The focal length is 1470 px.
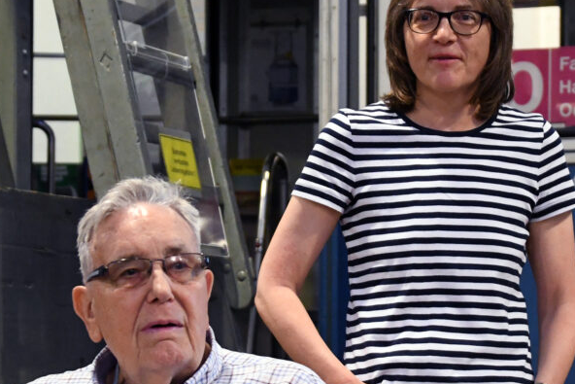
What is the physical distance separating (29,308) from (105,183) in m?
0.48

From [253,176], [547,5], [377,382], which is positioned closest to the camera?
[377,382]

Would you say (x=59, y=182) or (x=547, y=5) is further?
(x=59, y=182)

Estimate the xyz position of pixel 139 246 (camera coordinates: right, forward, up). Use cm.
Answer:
(-26, 254, -9)

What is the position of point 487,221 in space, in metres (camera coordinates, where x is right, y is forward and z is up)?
(0.37, 2.71, -0.05)

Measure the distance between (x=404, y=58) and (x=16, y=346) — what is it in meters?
2.27

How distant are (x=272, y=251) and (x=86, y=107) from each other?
2.30 meters

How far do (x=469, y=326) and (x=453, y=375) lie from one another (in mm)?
98

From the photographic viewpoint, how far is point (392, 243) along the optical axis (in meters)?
2.71

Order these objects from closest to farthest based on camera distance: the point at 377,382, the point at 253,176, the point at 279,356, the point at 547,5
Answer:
the point at 377,382, the point at 547,5, the point at 279,356, the point at 253,176

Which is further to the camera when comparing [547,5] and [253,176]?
[253,176]

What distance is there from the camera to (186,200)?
2648 mm

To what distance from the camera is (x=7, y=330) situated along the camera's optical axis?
15.2ft

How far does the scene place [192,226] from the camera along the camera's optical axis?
262 cm

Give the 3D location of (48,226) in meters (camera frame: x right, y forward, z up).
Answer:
(-0.80, 4.92, -0.11)

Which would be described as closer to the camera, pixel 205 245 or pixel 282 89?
pixel 205 245

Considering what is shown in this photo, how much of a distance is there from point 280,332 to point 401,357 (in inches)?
9.5

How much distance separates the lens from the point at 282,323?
2.73m

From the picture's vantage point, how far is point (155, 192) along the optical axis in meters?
2.61

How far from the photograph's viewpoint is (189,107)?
17.9 ft

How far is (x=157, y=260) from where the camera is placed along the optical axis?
2537 millimetres

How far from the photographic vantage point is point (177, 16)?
5523 millimetres

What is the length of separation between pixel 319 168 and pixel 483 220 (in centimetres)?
32
